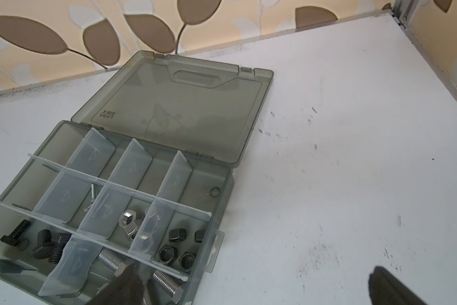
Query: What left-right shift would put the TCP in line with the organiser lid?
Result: For the fingers to line up with the organiser lid, the hand should shift 137 mm to the left.
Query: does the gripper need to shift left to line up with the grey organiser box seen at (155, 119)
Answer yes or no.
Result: Yes.
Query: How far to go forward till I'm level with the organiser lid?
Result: To be level with the organiser lid, the gripper must still advance 351 mm.
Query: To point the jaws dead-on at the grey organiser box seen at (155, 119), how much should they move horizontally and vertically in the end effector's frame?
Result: To center the grey organiser box seen at (155, 119) on the tool axis, the gripper moves 171 mm to the left and 51 mm down.
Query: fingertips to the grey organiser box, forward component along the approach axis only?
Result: Counting only the direction the gripper points, the grey organiser box is ahead of the jaw tips by 320 mm.
